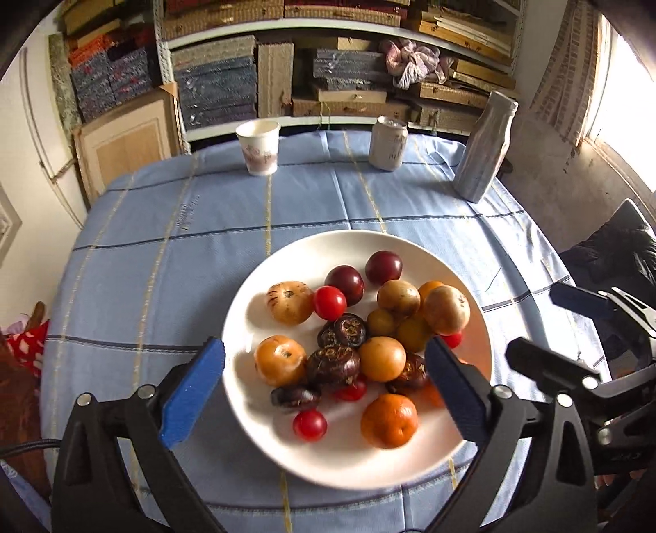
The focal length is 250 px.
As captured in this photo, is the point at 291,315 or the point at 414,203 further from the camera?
the point at 414,203

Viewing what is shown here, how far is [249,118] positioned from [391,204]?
1.060 m

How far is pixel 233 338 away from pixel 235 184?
11.28 inches

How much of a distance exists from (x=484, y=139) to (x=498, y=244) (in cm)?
17.5

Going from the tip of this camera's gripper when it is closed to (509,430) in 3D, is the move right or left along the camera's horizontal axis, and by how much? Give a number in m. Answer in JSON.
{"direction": "right", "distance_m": 0.052}

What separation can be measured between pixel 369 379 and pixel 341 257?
13.8cm

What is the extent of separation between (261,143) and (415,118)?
113.5cm

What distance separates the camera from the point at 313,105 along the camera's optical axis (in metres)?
1.043

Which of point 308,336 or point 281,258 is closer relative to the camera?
point 308,336

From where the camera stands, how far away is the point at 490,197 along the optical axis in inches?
16.16

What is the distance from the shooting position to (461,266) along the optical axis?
307 mm

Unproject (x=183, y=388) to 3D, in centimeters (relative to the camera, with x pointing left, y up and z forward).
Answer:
(4.9, -4.1, 7.1)

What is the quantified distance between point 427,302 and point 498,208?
345 millimetres

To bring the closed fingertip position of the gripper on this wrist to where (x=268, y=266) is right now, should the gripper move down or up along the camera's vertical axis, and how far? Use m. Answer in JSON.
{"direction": "up", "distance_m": 0.039}

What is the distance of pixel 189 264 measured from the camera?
11.36 inches

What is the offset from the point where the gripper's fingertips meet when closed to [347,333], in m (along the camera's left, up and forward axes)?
(-0.020, -0.020, 0.085)

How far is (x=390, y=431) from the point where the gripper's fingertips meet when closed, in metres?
0.096

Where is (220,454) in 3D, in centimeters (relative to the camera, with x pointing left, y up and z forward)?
(9.3, -16.6, 16.7)

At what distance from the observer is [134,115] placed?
0.747m

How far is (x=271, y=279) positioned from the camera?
246mm

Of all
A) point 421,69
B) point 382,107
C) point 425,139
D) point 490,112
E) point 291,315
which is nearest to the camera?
point 291,315

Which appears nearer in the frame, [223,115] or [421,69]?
[421,69]

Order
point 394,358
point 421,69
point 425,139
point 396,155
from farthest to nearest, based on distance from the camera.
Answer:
point 421,69 > point 425,139 > point 396,155 > point 394,358

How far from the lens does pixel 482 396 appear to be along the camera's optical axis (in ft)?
0.209

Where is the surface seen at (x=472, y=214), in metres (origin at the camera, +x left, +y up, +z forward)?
(-0.256, 0.096, 0.376)

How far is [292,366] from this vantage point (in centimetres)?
18.5

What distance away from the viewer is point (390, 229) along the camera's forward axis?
33.9 cm
